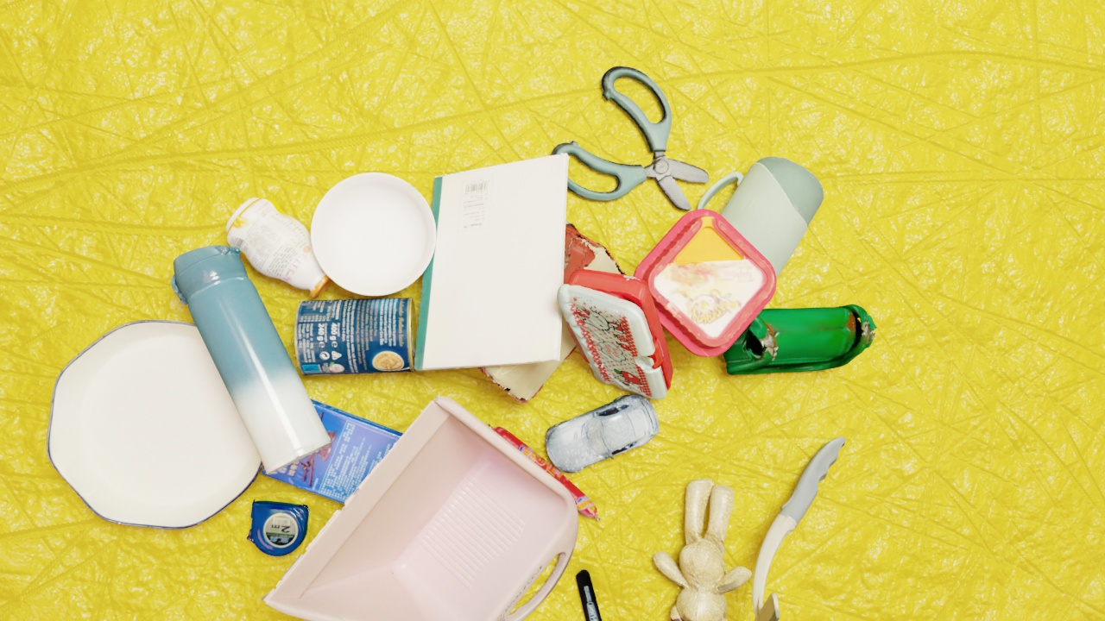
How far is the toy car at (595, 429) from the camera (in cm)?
82.6
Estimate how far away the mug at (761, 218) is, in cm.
82.2
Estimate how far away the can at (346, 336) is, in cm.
78.0
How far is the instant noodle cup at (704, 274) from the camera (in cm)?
78.6
